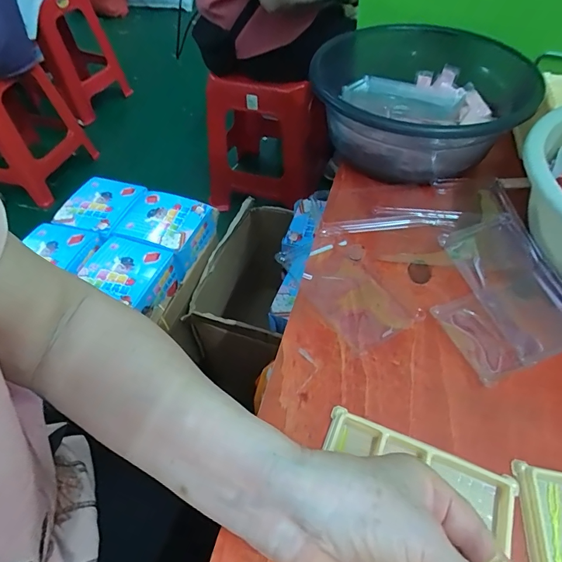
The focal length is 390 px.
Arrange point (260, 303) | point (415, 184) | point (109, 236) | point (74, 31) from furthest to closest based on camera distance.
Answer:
point (74, 31) → point (260, 303) → point (109, 236) → point (415, 184)

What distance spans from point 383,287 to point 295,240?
0.43 meters

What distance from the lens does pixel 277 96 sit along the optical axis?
1.12 meters

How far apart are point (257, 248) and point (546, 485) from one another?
0.87 meters

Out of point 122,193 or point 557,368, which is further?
point 122,193

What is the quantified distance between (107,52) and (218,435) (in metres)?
2.10

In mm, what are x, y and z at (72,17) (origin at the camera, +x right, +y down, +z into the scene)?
(-980, -1237, 1822)

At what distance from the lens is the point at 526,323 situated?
1.209 feet

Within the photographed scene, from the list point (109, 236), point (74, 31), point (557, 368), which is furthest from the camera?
point (74, 31)

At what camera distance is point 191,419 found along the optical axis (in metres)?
0.22

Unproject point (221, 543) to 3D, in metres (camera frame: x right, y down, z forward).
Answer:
(-0.041, 0.180, 0.267)

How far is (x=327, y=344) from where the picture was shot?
35.9cm

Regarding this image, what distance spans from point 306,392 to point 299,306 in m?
0.09

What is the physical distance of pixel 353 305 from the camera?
392mm

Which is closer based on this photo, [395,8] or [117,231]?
[395,8]

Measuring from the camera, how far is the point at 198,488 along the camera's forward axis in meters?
0.22

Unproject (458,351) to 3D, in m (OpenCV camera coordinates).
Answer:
(0.160, 0.063, 0.349)

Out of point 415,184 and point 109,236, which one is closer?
point 415,184

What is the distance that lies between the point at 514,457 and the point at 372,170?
1.120ft

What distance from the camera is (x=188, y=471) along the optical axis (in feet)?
0.72

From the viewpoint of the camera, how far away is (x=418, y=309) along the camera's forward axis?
0.37m

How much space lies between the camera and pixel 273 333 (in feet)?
2.31

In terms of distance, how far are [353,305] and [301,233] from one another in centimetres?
43.7
